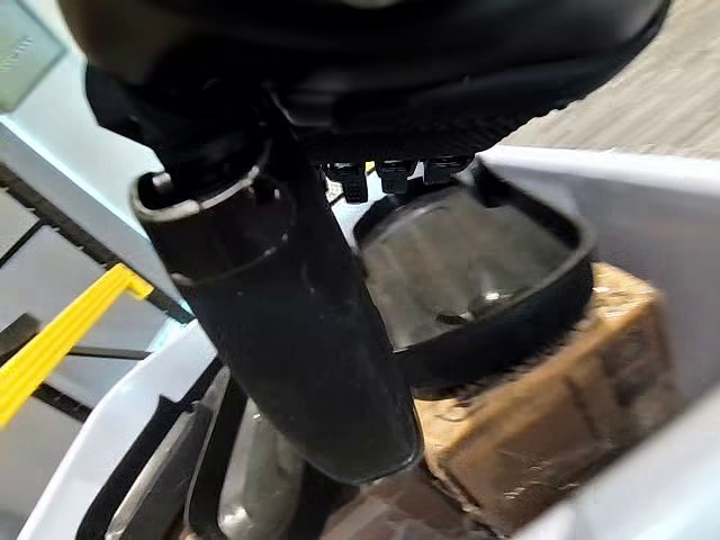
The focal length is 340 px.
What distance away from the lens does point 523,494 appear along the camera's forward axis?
0.162m

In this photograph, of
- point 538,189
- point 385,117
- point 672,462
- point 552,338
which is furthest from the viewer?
point 538,189

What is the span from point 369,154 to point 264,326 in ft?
0.132

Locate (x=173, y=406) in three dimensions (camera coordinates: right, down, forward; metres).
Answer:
(-0.213, 0.146, 0.395)

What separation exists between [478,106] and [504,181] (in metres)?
0.186

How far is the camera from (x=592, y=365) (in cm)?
14.7

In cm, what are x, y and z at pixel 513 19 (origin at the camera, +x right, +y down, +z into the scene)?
(2.1, -3.5, 4.5)

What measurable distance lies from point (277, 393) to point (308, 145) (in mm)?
51

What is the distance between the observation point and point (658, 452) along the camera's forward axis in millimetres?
90

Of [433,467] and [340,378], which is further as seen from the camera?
[433,467]

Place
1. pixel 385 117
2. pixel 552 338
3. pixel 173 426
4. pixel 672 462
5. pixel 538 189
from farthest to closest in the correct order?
pixel 173 426
pixel 538 189
pixel 552 338
pixel 672 462
pixel 385 117

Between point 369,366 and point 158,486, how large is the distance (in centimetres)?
35.4

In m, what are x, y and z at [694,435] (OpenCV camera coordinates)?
(0.087, 0.040, 0.086)

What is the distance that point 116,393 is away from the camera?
448 millimetres

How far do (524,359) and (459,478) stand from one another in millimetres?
62

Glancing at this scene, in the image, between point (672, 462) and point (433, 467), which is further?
point (433, 467)

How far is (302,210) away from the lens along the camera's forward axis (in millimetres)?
59

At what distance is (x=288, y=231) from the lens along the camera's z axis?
59 millimetres

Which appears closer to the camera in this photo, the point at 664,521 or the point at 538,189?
the point at 664,521

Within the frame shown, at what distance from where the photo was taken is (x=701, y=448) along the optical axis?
0.082m

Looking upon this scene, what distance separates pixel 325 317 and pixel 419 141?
39 mm

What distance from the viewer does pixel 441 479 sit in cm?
15.7

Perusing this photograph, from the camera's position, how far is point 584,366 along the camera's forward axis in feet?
0.482
